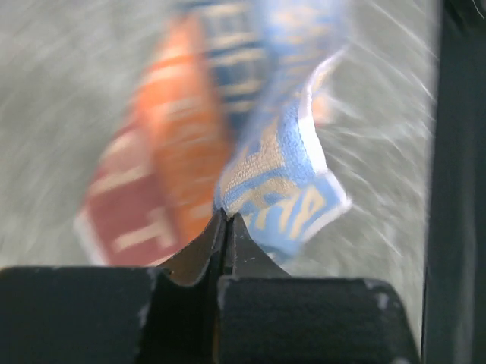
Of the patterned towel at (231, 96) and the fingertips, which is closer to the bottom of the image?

the fingertips

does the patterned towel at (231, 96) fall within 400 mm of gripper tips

yes

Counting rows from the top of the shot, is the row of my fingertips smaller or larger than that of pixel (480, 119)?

larger

